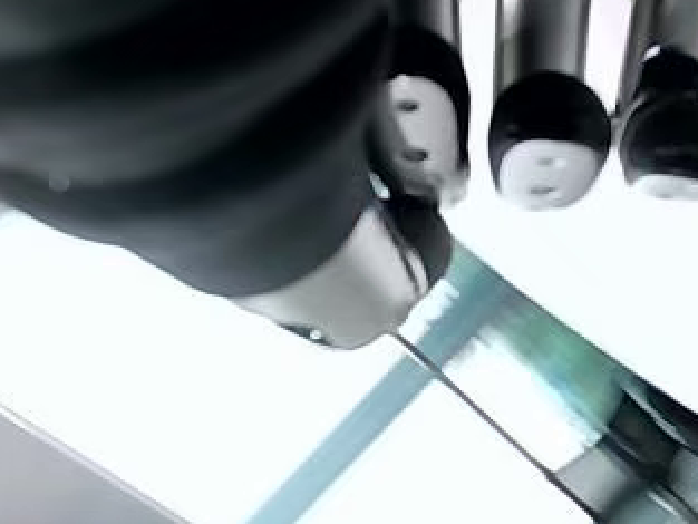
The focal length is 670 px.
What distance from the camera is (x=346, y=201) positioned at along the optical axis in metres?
0.08

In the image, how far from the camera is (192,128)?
59 millimetres

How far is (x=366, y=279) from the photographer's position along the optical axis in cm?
9.3

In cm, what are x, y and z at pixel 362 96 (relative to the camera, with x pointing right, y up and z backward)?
(0.1, 1.7, -6.7)

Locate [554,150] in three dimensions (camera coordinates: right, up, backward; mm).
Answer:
(34, 18, -107)

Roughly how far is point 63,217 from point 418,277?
6.2cm

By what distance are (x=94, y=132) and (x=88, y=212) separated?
1.1cm

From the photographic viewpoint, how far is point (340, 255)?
3.33 inches

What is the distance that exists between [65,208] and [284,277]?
2.5cm

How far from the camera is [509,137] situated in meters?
0.11

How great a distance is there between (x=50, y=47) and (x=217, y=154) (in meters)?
0.01

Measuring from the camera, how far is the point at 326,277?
8.7 centimetres

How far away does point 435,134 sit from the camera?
11.0 cm

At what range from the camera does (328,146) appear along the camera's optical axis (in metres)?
0.07

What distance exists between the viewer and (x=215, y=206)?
0.07m

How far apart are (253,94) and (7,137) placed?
20mm

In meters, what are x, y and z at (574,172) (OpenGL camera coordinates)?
(0.039, 0.015, -0.112)
